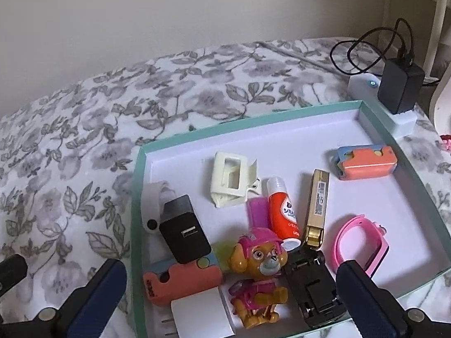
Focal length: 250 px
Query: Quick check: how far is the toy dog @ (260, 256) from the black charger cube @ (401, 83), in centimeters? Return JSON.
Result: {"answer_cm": 25.5}
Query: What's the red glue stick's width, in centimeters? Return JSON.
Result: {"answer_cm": 2.3}
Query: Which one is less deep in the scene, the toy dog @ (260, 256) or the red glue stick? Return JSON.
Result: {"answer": "toy dog"}
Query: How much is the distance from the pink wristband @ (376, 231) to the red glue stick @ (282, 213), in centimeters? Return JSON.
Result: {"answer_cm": 9.2}
